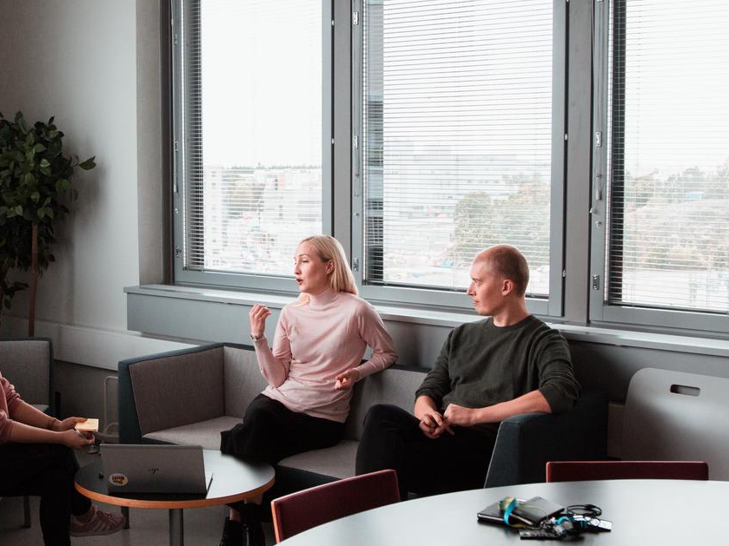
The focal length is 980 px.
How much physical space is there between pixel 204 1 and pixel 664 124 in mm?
2735

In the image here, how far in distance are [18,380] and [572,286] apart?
2739mm

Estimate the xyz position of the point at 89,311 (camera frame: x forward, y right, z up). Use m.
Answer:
(5.83, -1.66, -0.23)

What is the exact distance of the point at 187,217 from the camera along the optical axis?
5678 millimetres

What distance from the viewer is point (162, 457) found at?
3.25 metres

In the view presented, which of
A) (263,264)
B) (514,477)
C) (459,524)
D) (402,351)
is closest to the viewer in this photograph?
(459,524)

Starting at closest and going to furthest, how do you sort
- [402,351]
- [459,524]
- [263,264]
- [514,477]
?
[459,524] → [514,477] → [402,351] → [263,264]

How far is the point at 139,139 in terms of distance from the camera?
5506mm

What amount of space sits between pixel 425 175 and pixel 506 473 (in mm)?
1747

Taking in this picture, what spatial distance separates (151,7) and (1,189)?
1.34 m

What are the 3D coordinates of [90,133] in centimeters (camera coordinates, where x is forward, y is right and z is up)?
(569, -161, 82)

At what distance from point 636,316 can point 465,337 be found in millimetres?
726

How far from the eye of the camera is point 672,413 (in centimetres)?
381

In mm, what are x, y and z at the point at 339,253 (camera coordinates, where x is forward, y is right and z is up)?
(4498, -116, 88)

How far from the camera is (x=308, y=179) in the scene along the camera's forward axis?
5.15 meters

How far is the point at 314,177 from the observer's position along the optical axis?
5130 millimetres

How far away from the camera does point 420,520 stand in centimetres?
227

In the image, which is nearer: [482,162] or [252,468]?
[252,468]

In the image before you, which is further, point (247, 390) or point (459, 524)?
point (247, 390)

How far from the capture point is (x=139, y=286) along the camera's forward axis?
18.2ft

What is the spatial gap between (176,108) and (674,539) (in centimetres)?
420

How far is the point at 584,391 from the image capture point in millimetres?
3991
